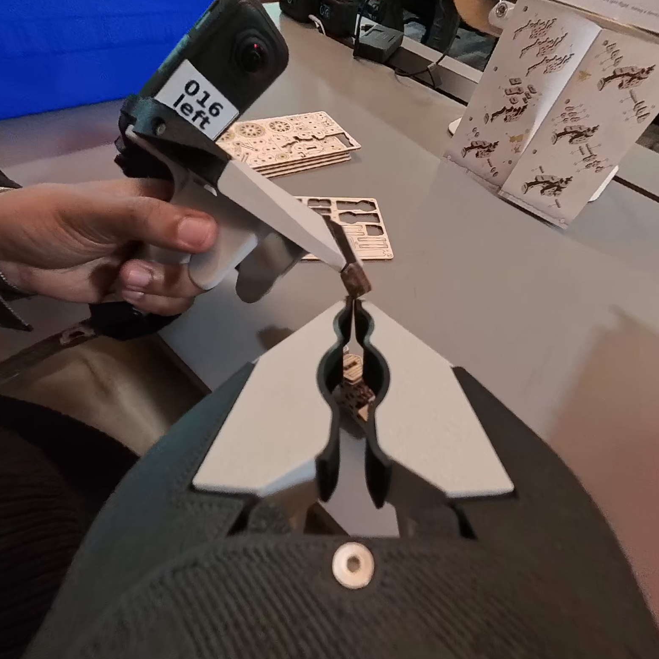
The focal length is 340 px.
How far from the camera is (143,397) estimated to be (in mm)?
310

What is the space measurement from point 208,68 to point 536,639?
0.267 metres

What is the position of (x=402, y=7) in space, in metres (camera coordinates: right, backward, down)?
(0.426, -1.894, -1.814)

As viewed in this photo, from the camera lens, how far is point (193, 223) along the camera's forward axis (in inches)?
6.17

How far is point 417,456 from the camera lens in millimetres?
69

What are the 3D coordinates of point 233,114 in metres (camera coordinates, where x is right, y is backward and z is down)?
(-0.060, -0.226, -0.139)

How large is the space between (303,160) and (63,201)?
0.263 meters

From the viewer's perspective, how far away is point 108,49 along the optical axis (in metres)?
0.383

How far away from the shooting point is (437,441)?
0.235ft

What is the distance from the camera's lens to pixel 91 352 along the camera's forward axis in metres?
0.338

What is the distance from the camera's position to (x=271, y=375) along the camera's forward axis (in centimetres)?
9.2

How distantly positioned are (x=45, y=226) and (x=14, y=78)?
317mm

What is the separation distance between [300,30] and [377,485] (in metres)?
0.823

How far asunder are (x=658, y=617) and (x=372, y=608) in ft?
0.817

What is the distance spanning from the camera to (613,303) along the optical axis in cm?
31.1

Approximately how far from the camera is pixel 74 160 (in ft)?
1.156

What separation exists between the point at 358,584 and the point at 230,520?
0.079ft

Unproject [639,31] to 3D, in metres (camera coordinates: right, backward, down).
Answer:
(0.296, -0.301, -0.284)
